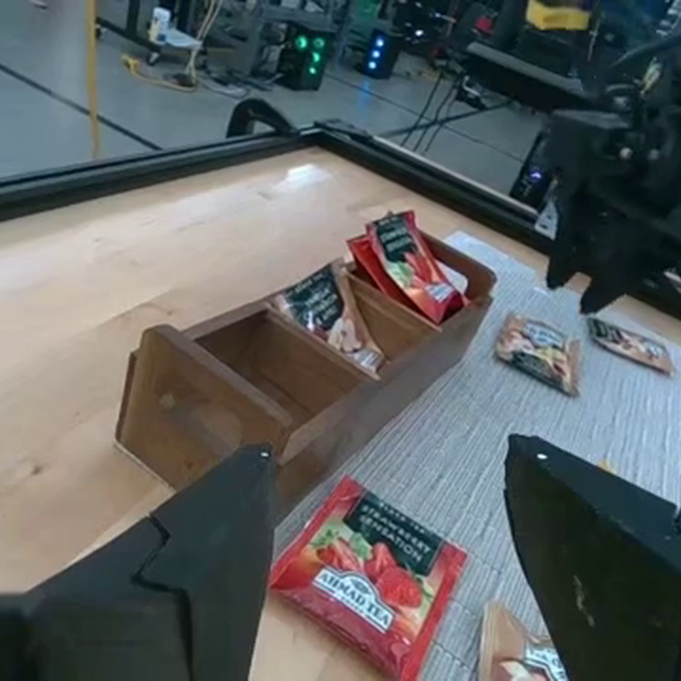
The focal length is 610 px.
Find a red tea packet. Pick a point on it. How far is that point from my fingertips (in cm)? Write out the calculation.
Where the fingertips would meet: pixel (385, 453), depth ≈ 11.0 cm
Red tea packet: pixel (367, 570), depth ≈ 25.1 cm
Ahead = object depth − fingertip depth = 25.1 − 11.0 = 14.1 cm
Right of the fingertips ≈ 0.6 cm
Down from the fingertips ≈ 7.3 cm
Straight-line distance = √(ahead² + right² + down²) = √(14.1² + 0.6² + 7.3²) = 15.9 cm
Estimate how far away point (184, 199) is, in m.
0.511
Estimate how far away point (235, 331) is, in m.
0.290
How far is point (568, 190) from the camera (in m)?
0.413
